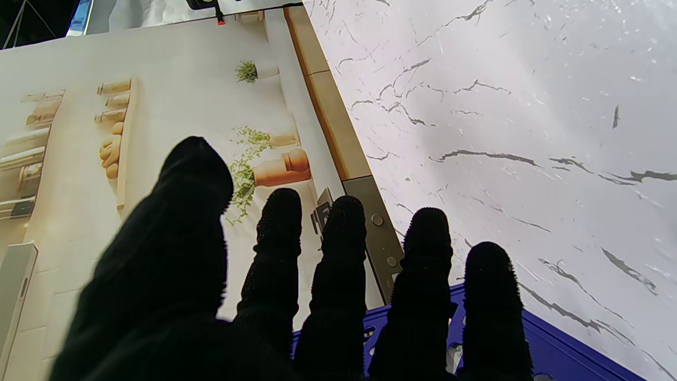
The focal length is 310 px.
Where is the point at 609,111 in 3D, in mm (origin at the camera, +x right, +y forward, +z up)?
(118, 136, 34)

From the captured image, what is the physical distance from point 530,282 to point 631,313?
0.065 metres

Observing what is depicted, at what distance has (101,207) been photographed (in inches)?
27.08

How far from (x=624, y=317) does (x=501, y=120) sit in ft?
0.408

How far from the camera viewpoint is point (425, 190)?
1.084 ft

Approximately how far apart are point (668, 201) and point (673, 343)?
63 millimetres

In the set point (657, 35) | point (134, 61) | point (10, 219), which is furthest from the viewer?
point (134, 61)

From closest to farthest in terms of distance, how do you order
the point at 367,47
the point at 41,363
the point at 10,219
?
the point at 367,47 < the point at 41,363 < the point at 10,219

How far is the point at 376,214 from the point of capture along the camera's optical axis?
0.654m

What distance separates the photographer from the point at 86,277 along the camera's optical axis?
1.967ft

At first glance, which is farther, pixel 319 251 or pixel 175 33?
pixel 175 33

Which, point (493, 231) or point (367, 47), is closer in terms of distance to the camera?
point (493, 231)

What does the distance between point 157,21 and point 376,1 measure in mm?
2176

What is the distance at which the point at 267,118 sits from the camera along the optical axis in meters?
0.841

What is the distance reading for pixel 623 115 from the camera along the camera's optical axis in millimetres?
130

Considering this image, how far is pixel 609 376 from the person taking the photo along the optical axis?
153mm

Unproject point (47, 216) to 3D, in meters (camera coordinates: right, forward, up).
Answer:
(-0.648, 0.679, -0.058)

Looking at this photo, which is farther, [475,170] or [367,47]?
[367,47]

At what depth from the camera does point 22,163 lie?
762 mm

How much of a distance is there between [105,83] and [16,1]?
156.52 inches

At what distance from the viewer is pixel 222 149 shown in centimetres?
78.1

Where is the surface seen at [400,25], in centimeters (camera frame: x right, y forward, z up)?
(6.0, 30.5, 16.0)

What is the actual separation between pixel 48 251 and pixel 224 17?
881 mm
